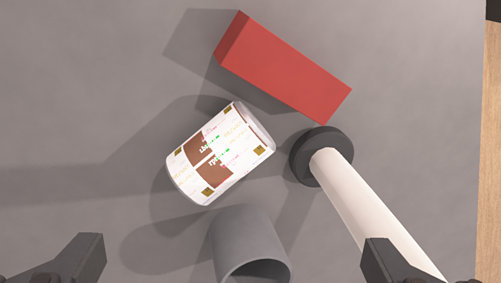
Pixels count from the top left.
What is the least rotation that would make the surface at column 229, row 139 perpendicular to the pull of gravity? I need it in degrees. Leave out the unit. 39
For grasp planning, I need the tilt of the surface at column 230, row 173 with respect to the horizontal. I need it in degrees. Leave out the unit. 8
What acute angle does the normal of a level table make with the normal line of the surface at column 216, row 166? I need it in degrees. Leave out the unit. 18
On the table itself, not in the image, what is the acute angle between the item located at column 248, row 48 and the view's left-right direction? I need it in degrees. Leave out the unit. 35
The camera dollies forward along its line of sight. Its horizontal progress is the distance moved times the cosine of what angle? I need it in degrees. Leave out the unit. 57
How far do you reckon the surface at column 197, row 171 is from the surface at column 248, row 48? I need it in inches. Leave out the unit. 5.4
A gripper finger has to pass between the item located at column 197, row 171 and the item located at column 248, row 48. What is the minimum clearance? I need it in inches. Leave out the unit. 1.0
